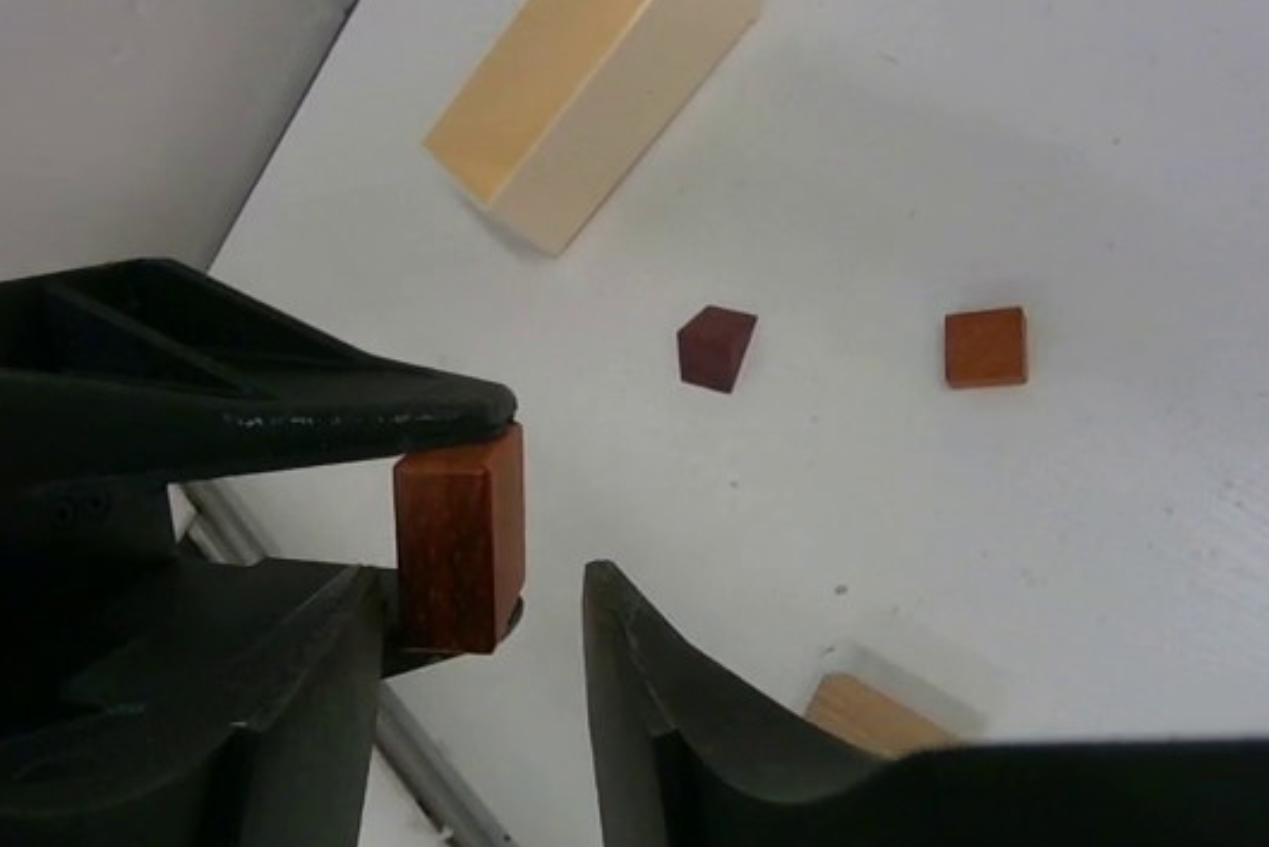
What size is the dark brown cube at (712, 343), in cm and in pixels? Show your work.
Real span ≈ 4.0 cm
Endpoints: (700, 387), (722, 309)
Span in the image = √((722 − 700)² + (387 − 309)²) = 81 px
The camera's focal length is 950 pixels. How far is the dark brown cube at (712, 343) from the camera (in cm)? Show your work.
Depth = focal length × real span ÷ span in the image = 950 × 4.0 ÷ 81 = 46.9 cm
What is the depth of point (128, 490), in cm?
18.8
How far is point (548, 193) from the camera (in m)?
0.497
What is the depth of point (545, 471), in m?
0.518
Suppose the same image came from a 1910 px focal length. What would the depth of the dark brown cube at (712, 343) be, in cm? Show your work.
Depth = focal length × real span ÷ span in the image = 1910 × 4.0 ÷ 81 = 94.3 cm
